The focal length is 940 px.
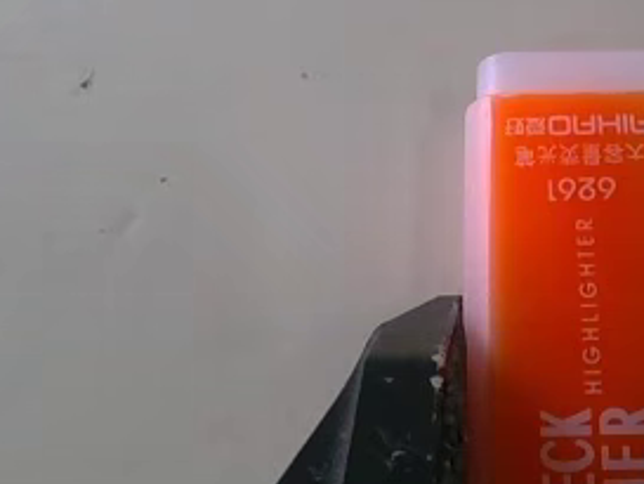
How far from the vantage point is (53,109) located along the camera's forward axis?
126mm

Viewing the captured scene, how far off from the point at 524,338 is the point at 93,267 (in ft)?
0.18

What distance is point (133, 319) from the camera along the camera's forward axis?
0.371 ft

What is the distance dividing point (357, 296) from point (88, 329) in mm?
32

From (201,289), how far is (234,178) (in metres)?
0.01

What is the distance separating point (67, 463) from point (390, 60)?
6.0 cm

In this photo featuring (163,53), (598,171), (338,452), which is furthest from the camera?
(163,53)

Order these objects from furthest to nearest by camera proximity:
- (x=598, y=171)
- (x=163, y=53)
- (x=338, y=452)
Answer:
(x=163, y=53) → (x=598, y=171) → (x=338, y=452)

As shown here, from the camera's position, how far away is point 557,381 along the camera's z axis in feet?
0.29

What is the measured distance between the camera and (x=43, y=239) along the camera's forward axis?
12.0cm

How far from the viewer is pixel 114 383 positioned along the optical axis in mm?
111

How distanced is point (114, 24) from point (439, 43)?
0.143 feet

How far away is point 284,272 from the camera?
0.11 metres

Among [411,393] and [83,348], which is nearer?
[411,393]

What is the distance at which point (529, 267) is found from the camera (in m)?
0.09

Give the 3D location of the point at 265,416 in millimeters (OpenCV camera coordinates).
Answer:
(-6, 19, 103)

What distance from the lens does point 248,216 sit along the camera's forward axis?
0.11 m

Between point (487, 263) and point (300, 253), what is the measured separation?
0.077ft

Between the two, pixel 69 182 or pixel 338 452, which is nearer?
pixel 338 452

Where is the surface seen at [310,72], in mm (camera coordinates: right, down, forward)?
(-1, -21, 119)

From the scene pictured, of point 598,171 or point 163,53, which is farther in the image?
point 163,53

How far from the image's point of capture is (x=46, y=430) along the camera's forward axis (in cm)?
11.0

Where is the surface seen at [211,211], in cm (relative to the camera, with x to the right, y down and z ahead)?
(-1.3, -0.4, 11.6)
